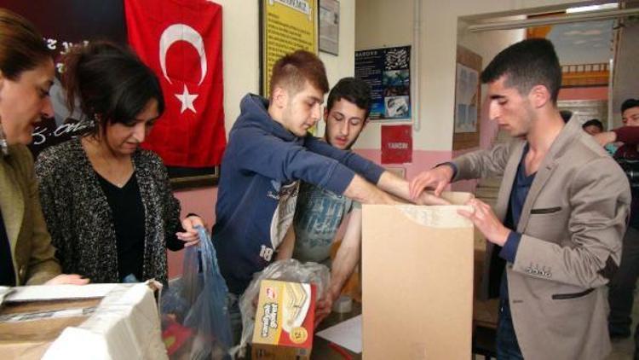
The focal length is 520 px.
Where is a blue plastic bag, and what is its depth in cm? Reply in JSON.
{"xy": [198, 306], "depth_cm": 137.0}
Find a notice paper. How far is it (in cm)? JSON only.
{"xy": [345, 334], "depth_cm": 161.1}
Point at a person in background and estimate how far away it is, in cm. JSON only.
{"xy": [331, 204], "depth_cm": 199.4}
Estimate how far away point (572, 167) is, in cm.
152.6
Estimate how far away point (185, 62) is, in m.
2.270
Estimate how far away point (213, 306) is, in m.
1.377
